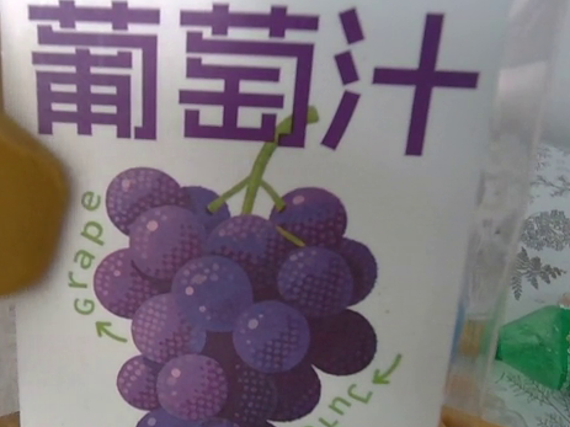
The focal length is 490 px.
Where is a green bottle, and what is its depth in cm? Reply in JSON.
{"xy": [557, 345], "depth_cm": 33.5}
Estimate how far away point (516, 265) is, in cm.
43.6
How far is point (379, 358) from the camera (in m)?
0.057
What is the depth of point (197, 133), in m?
0.053
